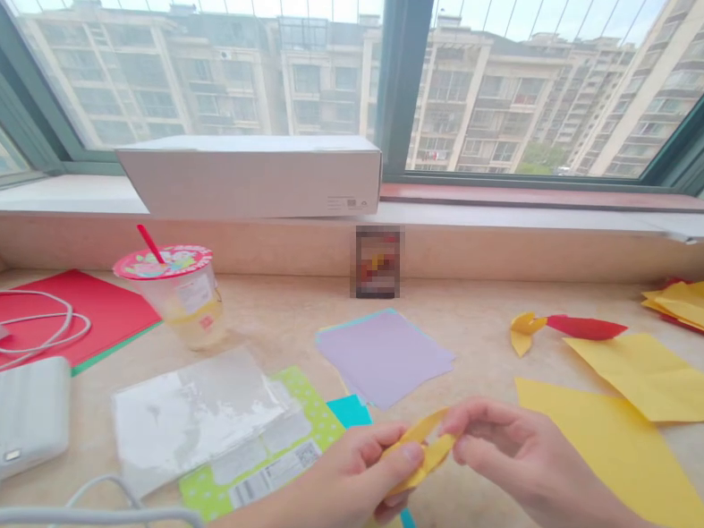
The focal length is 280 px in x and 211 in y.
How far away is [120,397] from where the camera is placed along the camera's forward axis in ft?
1.083

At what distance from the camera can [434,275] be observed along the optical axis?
59.3 centimetres

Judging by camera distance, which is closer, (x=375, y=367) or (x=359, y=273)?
(x=375, y=367)

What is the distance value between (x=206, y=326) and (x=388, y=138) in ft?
2.002

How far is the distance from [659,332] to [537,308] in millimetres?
179

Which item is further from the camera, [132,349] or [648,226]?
[648,226]

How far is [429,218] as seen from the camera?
0.527 metres

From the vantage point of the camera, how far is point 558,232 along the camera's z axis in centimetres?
51.2

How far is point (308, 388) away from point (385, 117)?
2.253ft

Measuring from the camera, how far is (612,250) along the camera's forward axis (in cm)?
53.0

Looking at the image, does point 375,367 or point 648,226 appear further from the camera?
point 648,226

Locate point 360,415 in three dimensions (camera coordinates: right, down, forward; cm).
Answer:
(1.1, 22.5, 31.6)

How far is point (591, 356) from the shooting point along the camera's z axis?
0.389 metres

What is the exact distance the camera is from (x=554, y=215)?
533 millimetres

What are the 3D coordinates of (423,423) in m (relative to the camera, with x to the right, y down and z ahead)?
(0.060, 0.176, 0.233)

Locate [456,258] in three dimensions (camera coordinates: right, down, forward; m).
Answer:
(0.211, -0.016, 0.558)

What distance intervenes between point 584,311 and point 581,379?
19.8 cm

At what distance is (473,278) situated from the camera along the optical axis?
59.1 cm

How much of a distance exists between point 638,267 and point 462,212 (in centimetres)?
40.2

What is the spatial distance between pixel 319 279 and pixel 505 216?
0.396m

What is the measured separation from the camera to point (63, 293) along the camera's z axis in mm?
526
